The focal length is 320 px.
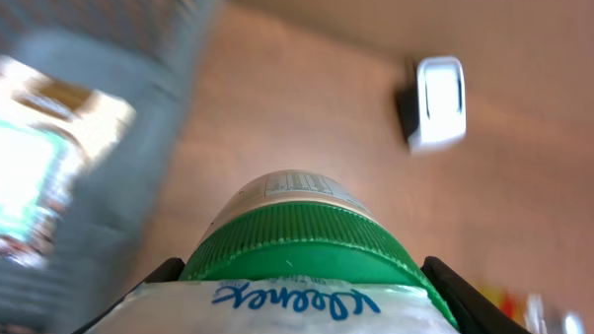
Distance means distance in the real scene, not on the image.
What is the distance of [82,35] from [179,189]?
0.249m

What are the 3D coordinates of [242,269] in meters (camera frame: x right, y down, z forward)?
(-0.012, 0.022, 0.068)

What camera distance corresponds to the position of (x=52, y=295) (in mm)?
373

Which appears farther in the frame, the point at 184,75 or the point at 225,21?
the point at 225,21

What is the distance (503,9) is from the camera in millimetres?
448

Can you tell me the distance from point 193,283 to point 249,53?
521 millimetres

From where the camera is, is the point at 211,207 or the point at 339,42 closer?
the point at 211,207

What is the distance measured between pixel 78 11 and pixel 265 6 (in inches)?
11.06

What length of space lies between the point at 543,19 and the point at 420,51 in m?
0.175

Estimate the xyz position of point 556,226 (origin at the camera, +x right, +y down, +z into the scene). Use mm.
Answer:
(502, 115, 619)

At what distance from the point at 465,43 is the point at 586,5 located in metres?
0.148

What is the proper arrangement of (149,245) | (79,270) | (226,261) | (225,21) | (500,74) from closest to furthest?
1. (226,261)
2. (79,270)
3. (149,245)
4. (225,21)
5. (500,74)

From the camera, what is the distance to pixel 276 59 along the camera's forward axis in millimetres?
549

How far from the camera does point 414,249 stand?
53.4 cm

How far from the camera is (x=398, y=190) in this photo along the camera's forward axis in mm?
551

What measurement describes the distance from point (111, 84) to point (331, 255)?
0.474 meters

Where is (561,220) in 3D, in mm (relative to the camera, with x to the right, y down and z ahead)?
(519, 104, 626)

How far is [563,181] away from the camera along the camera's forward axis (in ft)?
2.130

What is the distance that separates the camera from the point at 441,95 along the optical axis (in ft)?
1.698

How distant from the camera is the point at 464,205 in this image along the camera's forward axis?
1.895 ft

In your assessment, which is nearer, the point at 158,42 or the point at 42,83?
the point at 42,83

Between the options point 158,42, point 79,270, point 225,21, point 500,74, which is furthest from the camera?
point 500,74

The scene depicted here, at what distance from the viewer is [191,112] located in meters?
0.492
